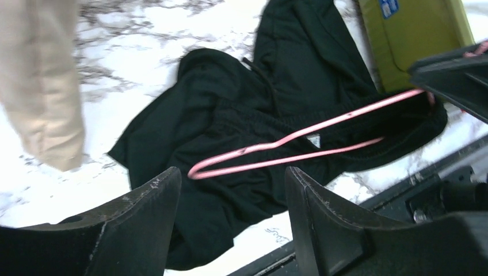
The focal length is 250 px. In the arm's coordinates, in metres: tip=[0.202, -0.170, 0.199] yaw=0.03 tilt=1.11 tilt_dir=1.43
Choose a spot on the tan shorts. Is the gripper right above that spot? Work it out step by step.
Tan shorts: at (39, 89)
Going straight down, the gripper lands at: (195, 183)
Offset right in the picture ~ -0.130 m
Offset up in the picture ~ 0.064 m
Picture right, in the arm's axes = (cos(yaw), sin(yaw)) = (cos(0.03), sin(0.03)) = (1.000, 0.030)
Picture up, in the arm's axes = (-sin(yaw), cos(yaw)) = (-0.030, 1.000)
Move = offset right * picture right + offset up * picture up = -0.130 * (1.000, 0.030) + 0.064 * (-0.030, 1.000) = (-0.132, 0.060) m
Goal = tip + move = (0.202, -0.170) + (-0.132, 0.060) = (0.070, -0.110) m
Distance to move = sqrt((-0.132)**2 + 0.060**2) = 0.145 m
Lined up (within 0.02 m)? 0.145 >= 0.02, so no
